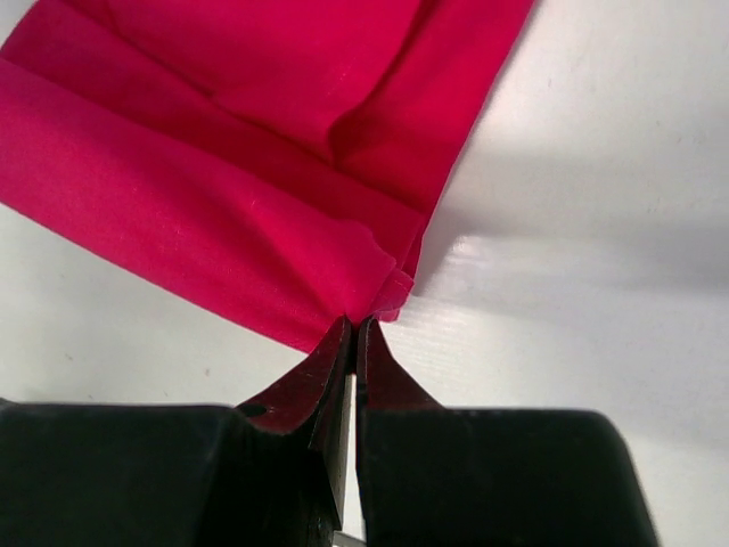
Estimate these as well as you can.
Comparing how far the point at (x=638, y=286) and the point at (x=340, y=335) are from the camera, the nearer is the point at (x=340, y=335).
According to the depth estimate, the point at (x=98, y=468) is 1.2in from the camera.
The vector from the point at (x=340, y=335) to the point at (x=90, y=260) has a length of 11.1in.
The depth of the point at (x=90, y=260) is 12.7in.
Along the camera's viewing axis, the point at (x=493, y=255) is 7.9in out.
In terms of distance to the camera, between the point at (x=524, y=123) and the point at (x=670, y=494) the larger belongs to the point at (x=670, y=494).
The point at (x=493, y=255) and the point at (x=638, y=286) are 2.3in apart.
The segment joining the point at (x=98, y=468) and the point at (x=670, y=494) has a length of 10.0in.
